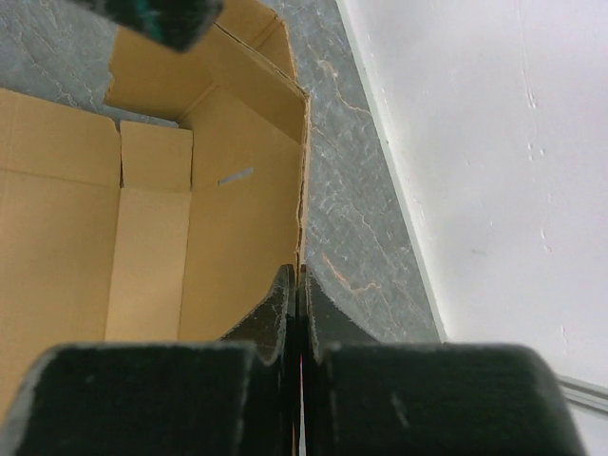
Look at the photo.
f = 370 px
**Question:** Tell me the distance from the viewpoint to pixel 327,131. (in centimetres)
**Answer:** That's 46.1cm.

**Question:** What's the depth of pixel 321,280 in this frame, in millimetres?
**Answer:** About 462mm from the camera.

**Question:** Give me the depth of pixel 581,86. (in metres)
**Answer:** Approximately 0.365m.

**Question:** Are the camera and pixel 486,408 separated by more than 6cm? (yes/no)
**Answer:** No.

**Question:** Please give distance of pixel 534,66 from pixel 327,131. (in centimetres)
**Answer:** 23.1cm or so.

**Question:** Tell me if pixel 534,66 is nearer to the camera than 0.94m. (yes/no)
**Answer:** Yes.

